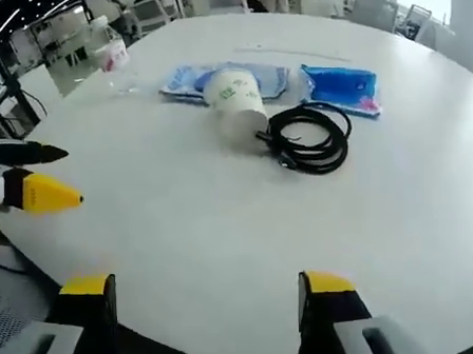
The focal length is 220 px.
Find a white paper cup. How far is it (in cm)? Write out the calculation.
Location: (230, 91)
Endpoints: (219, 116), (262, 104)
Apparent span = sqrt((262 - 219)^2 + (116 - 104)^2) = 45 px
Physical span: about 4.9 cm
Depth = focal length * physical span / apparent span = 220 * 4.9 / 45 = 24.0 cm
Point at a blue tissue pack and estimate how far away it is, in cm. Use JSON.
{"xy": [347, 90], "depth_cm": 26.8}
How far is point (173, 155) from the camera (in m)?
0.266
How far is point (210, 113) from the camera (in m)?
0.308
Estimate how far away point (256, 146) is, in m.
0.250
